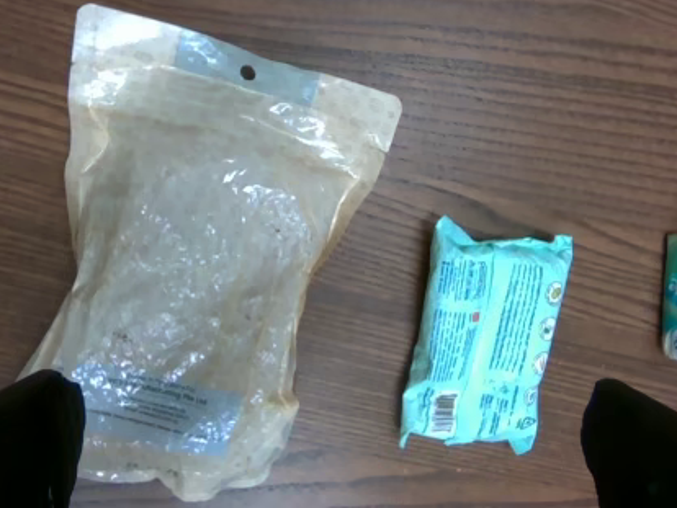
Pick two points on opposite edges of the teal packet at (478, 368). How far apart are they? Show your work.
True size ≈ 11.5 cm
Edges: (465, 442), (503, 241)
Size in the image = √((503 − 465)² + (442 − 241)²) = 205 px
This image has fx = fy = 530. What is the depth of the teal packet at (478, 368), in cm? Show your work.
Distance from the camera = focal length × true size ÷ size in the image = 530 × 11.5 ÷ 205 = 29.7 cm
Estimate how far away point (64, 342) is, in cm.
24.2
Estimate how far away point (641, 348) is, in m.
0.32
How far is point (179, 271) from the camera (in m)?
0.25
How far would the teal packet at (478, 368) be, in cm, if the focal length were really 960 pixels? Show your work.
Distance from the camera = focal length × true size ÷ size in the image = 960 × 11.5 ÷ 205 = 53.9 cm
